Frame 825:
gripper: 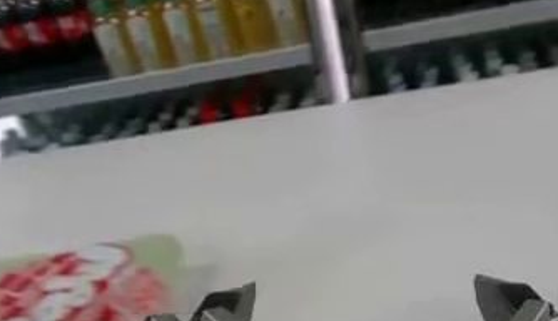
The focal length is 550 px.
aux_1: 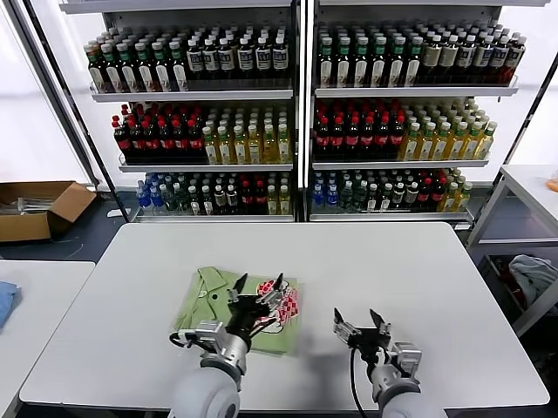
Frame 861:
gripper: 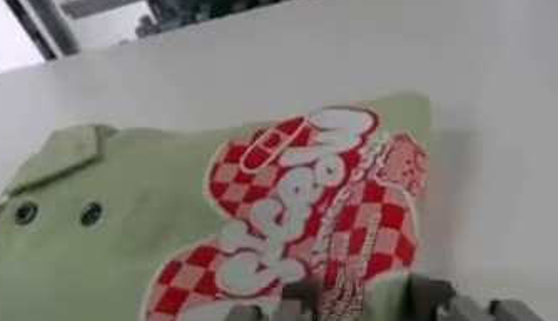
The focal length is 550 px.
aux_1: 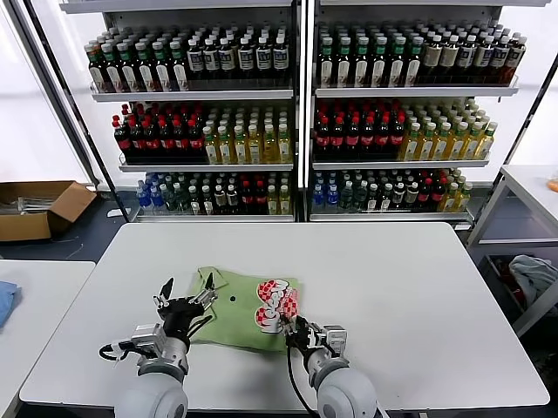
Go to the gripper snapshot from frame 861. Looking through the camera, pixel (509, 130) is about 27.5 cm away.
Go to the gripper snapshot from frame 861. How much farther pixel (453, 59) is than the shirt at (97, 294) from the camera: 8.0 cm.
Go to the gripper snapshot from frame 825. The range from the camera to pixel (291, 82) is 134.6 cm.
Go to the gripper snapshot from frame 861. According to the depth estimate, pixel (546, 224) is 22.0 cm from the camera.
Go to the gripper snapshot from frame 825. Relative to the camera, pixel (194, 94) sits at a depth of 143.0 cm.
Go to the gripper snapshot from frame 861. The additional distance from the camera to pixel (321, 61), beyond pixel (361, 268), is 19.8 cm.
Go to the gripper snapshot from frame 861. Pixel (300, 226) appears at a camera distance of 24.2 cm.
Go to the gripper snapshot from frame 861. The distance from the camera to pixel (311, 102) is 38.0 cm.
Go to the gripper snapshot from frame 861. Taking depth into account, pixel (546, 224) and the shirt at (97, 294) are 20.8 cm apart.
